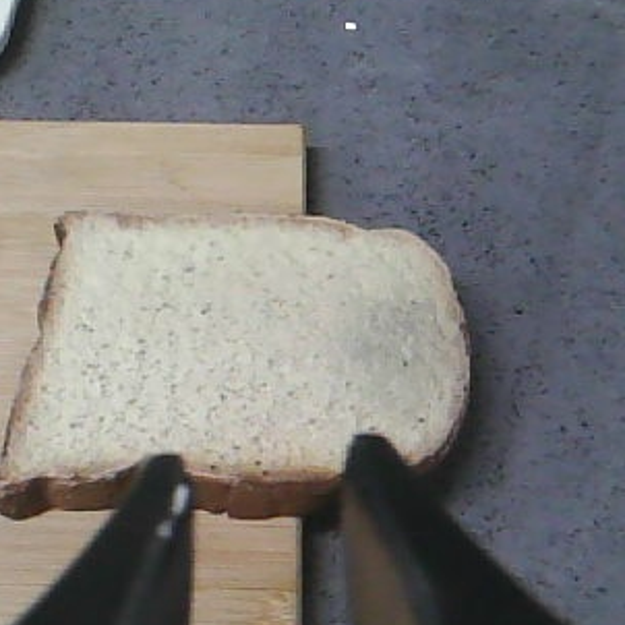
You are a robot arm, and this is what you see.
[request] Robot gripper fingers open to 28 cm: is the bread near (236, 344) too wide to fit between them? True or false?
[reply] false
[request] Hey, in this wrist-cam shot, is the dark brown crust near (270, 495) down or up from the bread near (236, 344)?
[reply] down
